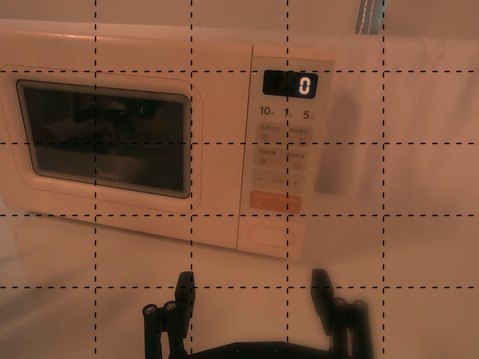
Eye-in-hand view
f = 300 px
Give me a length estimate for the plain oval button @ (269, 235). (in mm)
I'd say 57 millimetres.
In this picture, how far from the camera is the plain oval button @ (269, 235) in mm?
The depth is 356 millimetres.
